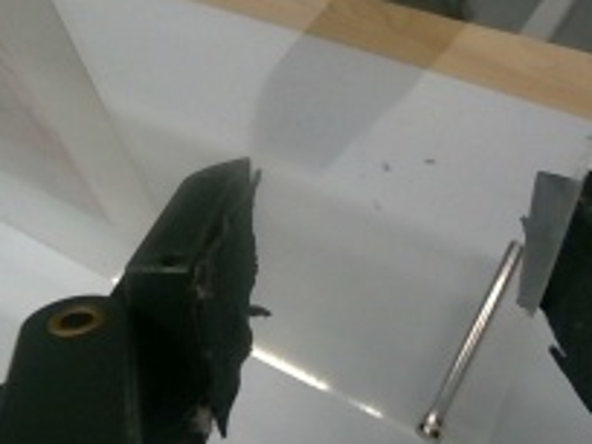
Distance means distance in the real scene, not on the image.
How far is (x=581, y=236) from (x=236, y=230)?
5.1 cm

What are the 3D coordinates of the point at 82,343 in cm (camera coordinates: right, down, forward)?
(-2.3, 1.3, 6.9)

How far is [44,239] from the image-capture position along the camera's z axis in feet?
0.821

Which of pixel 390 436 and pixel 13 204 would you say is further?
pixel 13 204

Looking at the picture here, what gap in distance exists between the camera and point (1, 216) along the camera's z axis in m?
0.260

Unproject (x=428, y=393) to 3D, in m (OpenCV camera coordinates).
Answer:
(0.041, 0.053, 0.198)

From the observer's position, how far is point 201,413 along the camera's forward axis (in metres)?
0.084

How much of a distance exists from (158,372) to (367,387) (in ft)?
0.431

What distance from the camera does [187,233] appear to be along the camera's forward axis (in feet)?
0.280

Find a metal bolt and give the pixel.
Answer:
[468,343]

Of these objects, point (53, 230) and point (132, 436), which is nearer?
point (132, 436)

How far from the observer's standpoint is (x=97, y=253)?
239mm

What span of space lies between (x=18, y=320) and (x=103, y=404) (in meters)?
0.185

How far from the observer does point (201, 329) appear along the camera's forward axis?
0.080 m

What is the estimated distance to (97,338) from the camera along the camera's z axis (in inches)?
2.77

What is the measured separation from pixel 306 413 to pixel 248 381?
0.86 inches

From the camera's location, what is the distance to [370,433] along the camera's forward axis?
0.632 ft

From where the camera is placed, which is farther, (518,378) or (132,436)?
(518,378)
